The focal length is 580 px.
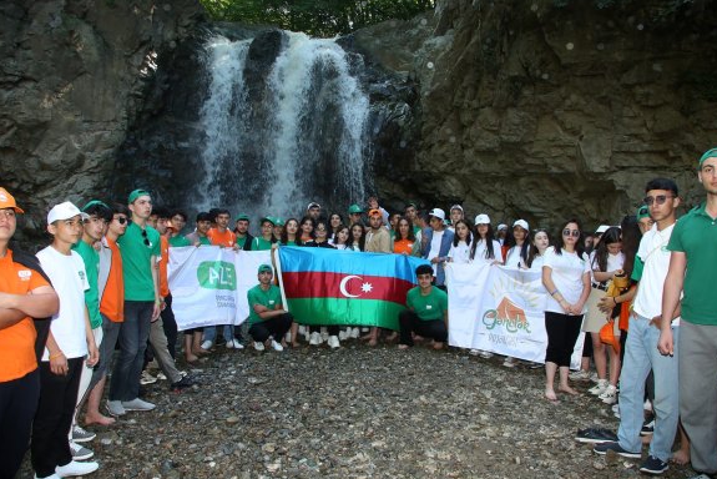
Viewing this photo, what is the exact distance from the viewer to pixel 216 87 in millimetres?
20350

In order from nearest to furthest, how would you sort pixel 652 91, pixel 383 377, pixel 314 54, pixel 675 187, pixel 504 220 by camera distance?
pixel 675 187 → pixel 383 377 → pixel 652 91 → pixel 504 220 → pixel 314 54

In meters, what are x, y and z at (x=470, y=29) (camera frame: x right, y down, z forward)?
(3.23, -6.05, 16.79)

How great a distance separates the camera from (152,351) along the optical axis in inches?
273

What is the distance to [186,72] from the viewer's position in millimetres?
20760

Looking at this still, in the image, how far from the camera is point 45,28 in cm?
1778

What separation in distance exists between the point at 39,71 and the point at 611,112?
652 inches

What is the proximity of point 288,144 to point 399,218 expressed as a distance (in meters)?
9.60

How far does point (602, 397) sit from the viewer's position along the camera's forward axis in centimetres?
666

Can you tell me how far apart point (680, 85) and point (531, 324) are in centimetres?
935

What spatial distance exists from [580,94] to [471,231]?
311 inches

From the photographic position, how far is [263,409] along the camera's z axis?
19.8 ft

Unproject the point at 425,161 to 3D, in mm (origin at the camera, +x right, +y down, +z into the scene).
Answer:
(2117, -2454, 18332)

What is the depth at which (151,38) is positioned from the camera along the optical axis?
67.6ft

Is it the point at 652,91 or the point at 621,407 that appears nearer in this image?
the point at 621,407

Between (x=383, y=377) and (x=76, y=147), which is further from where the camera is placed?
(x=76, y=147)

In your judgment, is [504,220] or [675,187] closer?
[675,187]

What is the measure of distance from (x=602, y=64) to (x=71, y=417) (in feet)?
47.5

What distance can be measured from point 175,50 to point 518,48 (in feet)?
40.6

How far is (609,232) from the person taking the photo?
725 cm

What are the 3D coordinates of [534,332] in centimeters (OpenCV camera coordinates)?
(248, 131, 824)

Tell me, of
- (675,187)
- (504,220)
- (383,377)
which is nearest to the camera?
(675,187)

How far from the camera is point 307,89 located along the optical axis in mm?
20013
